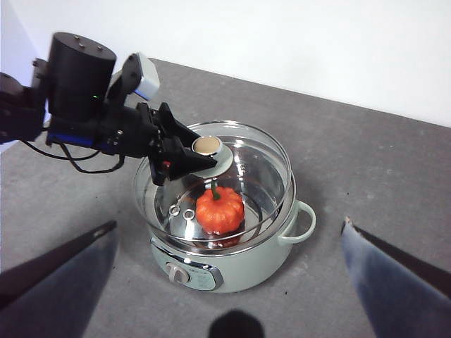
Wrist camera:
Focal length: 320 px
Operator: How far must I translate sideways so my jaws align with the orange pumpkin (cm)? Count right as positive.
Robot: -1.8
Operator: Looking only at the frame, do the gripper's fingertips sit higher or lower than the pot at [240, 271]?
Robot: higher
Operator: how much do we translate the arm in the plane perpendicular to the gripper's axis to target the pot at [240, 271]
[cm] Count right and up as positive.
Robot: [1.4, -22.5]
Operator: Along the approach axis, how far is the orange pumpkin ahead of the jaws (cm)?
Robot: 33.4
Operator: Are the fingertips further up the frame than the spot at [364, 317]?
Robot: yes
